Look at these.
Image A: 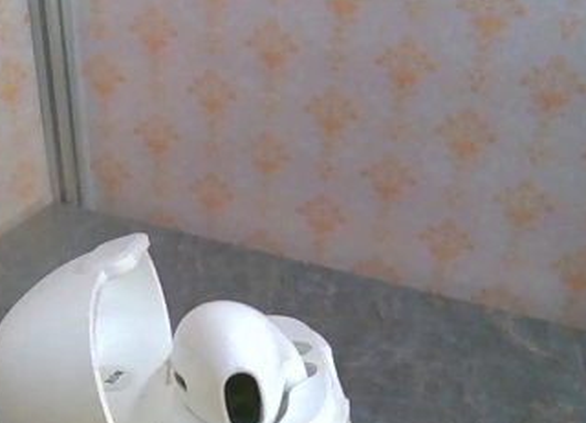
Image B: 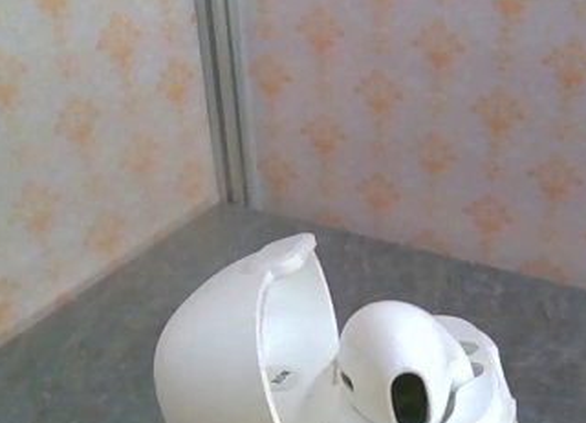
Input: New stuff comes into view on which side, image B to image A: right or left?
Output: right
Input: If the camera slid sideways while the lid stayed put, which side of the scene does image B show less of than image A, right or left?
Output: right
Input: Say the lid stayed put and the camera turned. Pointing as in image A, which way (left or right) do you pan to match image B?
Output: left
